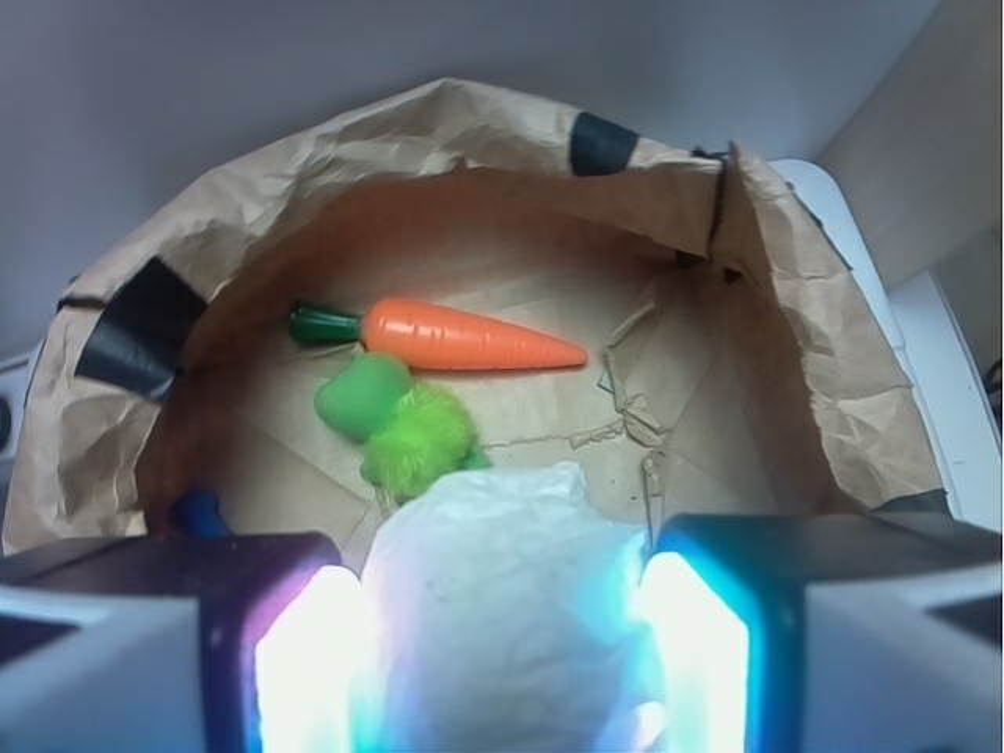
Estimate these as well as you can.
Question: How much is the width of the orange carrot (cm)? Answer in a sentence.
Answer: I'd put it at 2.8 cm.

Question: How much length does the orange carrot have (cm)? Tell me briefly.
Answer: Roughly 10.4 cm at its longest.

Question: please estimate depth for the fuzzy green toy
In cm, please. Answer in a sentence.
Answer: It's roughly 21.9 cm from the lens.

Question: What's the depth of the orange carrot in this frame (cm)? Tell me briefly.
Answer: 24.7 cm from the camera.

